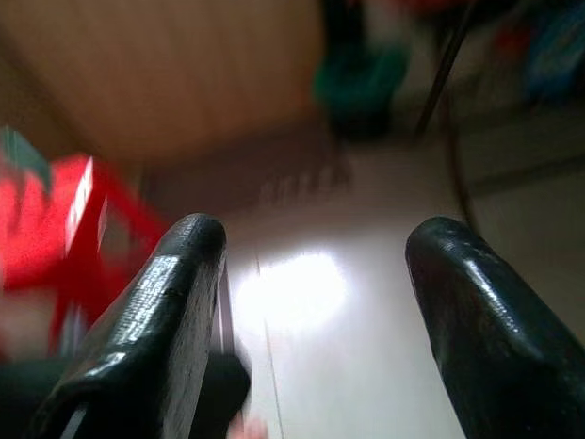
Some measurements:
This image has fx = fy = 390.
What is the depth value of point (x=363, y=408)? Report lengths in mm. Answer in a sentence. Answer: The estimated depth of point (x=363, y=408) from the camera is 781 millimetres.
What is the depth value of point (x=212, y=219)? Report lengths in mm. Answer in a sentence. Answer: The estimated depth of point (x=212, y=219) from the camera is 102 millimetres.
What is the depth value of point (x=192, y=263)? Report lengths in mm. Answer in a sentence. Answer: The estimated depth of point (x=192, y=263) from the camera is 74 millimetres.
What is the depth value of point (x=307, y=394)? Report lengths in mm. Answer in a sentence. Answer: The estimated depth of point (x=307, y=394) from the camera is 820 millimetres.
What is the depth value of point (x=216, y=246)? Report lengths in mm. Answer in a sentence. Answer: The estimated depth of point (x=216, y=246) from the camera is 94 millimetres.
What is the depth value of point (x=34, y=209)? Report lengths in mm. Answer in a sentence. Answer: The estimated depth of point (x=34, y=209) from the camera is 710 millimetres.
